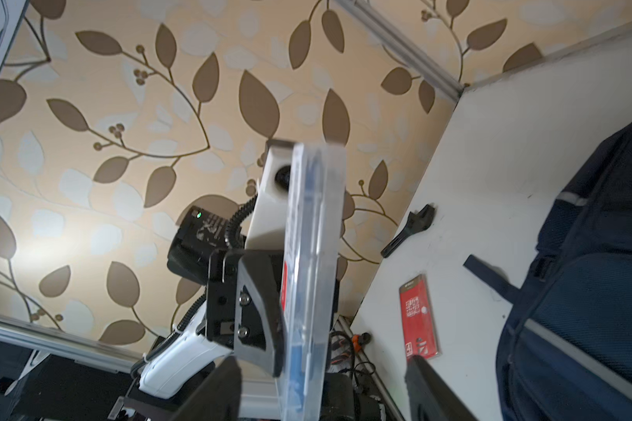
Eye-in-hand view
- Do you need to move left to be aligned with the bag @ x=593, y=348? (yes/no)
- no
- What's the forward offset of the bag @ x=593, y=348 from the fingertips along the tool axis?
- To be level with the bag @ x=593, y=348, the gripper must still advance 3.7 inches.
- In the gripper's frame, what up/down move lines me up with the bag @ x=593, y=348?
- The up/down move of the end effector in its own frame that lines it up with the bag @ x=593, y=348 is 4.5 inches down.
